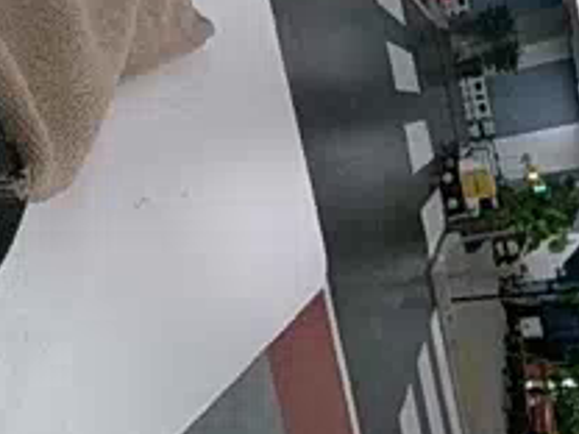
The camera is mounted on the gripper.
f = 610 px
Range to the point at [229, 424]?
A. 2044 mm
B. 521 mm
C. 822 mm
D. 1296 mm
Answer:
A.
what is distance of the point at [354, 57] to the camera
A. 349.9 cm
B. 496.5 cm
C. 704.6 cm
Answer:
B.
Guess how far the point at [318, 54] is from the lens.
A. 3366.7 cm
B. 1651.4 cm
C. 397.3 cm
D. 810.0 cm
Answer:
C.
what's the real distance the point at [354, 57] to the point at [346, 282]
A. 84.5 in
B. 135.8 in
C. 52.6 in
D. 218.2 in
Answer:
A.
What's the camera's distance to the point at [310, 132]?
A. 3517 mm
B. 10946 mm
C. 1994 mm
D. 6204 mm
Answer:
A.
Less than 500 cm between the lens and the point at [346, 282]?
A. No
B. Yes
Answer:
B.
